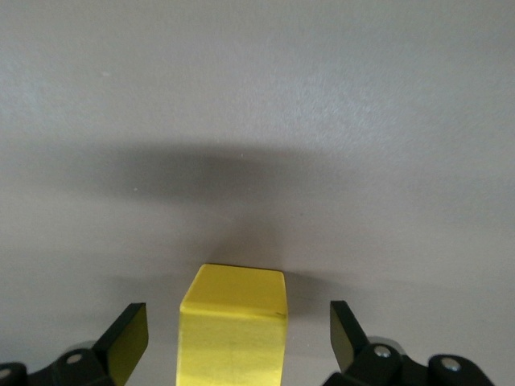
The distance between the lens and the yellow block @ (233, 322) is 5.4 inches.
